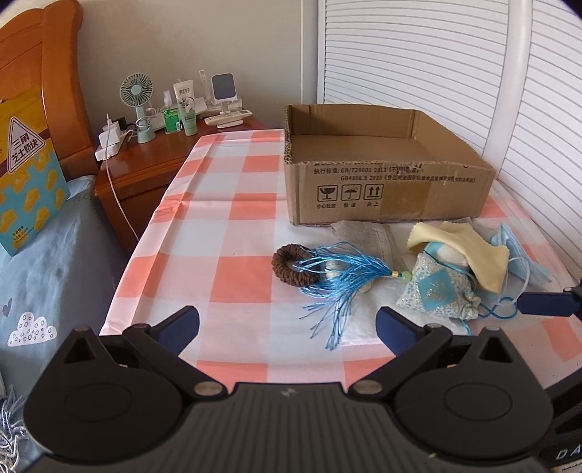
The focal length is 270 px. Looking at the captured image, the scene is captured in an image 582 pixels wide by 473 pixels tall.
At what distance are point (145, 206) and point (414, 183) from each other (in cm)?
59.0

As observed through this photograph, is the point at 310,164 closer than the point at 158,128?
Yes

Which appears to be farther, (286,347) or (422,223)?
(422,223)

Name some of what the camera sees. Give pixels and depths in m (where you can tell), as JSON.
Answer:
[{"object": "small green desk fan", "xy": [136, 95], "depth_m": 0.591}, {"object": "open brown cardboard box", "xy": [385, 181], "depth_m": 0.255}, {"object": "table", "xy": [226, 233], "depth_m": 0.294}, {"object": "blue thread tassel", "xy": [297, 265]}, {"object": "wooden nightstand", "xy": [145, 163], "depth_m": 0.566}]

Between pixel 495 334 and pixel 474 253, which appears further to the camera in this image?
pixel 474 253

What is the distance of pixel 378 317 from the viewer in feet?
0.43

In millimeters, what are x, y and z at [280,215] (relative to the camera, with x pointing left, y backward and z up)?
(7, -312, 33)

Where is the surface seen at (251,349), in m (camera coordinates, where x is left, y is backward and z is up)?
(0.027, -0.197, -0.080)

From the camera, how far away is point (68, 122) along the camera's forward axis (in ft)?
1.67

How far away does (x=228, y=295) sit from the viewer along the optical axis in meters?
0.24

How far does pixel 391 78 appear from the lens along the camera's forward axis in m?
0.62

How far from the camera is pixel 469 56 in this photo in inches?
14.74

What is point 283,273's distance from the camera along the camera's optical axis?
9.25 inches

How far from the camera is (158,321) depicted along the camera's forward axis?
21.3cm

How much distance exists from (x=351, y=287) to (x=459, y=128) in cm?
54.0

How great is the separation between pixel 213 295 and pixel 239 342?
0.177 feet

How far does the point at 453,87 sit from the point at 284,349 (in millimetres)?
638

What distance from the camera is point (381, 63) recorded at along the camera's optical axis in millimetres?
625
